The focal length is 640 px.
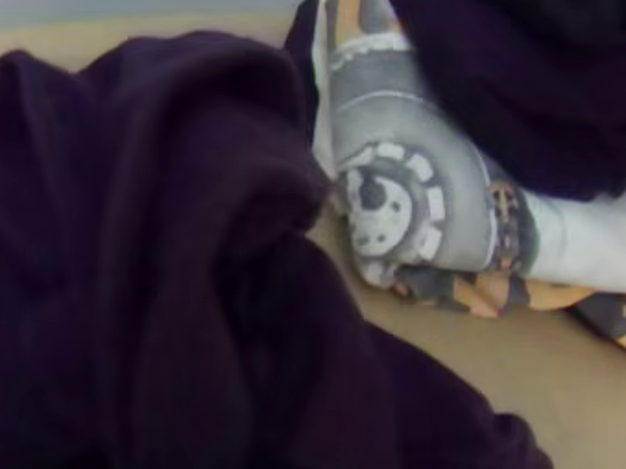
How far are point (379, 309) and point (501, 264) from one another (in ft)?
0.173

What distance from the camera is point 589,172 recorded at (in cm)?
24.8

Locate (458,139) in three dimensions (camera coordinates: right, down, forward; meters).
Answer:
(0.057, -0.036, 0.239)

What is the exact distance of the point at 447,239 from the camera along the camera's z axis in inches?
9.18

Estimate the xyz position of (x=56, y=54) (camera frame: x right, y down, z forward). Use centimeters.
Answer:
(-12.3, -9.2, 29.0)

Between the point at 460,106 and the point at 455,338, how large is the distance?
98 millimetres

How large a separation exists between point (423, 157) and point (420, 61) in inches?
1.52

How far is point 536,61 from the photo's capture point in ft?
0.699

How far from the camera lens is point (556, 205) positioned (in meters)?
0.250

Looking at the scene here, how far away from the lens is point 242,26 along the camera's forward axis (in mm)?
393

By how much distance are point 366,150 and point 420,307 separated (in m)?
0.070

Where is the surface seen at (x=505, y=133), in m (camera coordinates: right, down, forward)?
(0.071, -0.037, 0.224)

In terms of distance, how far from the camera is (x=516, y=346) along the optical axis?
0.282 metres

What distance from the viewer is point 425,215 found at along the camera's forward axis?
23.4 centimetres

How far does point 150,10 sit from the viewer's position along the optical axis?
16.69 inches

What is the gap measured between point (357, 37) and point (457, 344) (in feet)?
0.438

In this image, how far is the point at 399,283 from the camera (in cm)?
25.0

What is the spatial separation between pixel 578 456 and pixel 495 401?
50 mm

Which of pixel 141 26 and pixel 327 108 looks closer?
pixel 327 108
